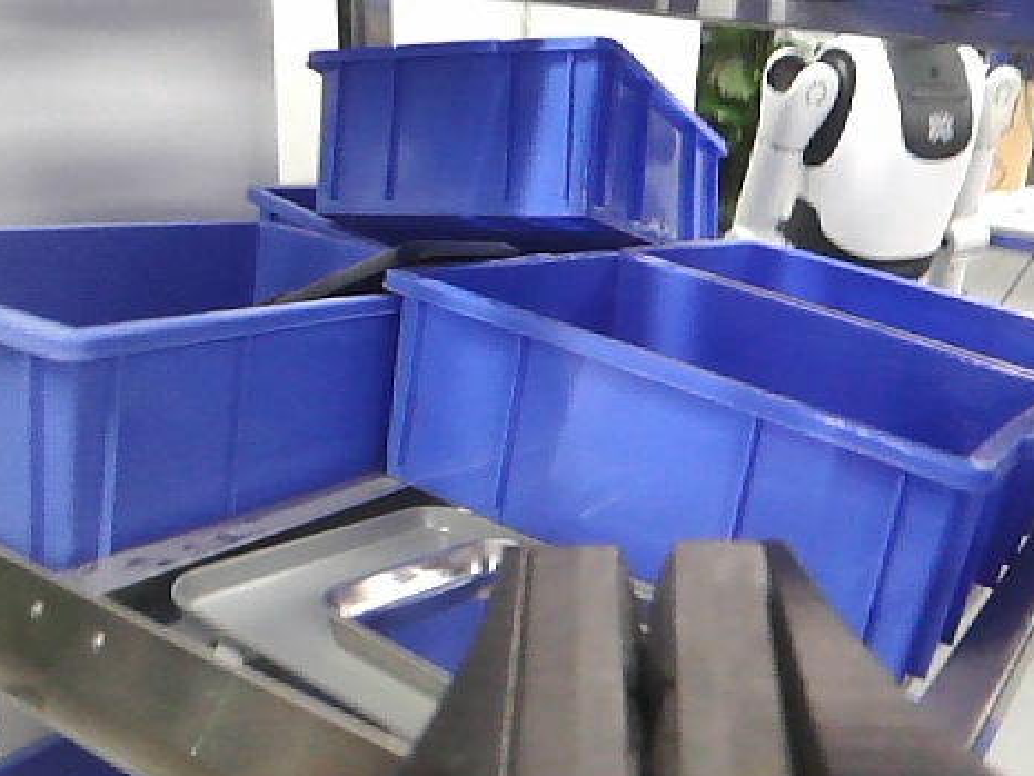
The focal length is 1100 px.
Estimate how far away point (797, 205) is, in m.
1.849
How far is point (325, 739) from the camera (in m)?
0.555
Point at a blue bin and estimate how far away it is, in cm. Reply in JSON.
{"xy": [637, 401], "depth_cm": 76.1}
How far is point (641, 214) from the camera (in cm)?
120.8
